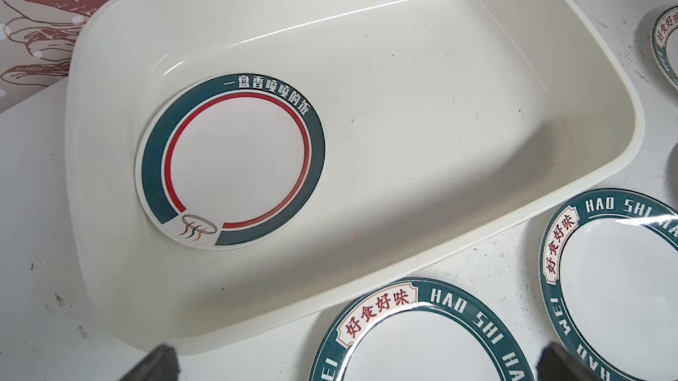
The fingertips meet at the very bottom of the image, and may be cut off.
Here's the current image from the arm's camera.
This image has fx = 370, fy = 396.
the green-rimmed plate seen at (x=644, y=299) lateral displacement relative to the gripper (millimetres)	263 right
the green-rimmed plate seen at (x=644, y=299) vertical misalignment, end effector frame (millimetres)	175 down
